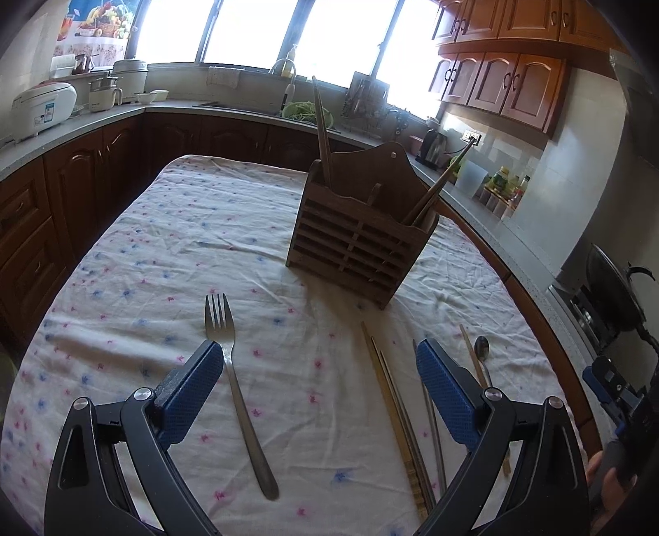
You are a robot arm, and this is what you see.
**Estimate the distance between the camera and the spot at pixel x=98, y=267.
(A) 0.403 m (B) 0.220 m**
(B) 0.220 m

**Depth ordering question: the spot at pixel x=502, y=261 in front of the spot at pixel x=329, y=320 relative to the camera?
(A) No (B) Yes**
(A) No

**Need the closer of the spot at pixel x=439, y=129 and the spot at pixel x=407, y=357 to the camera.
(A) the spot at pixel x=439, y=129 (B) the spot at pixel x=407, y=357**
(B) the spot at pixel x=407, y=357

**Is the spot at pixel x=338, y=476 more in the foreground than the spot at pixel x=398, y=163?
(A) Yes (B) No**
(A) Yes

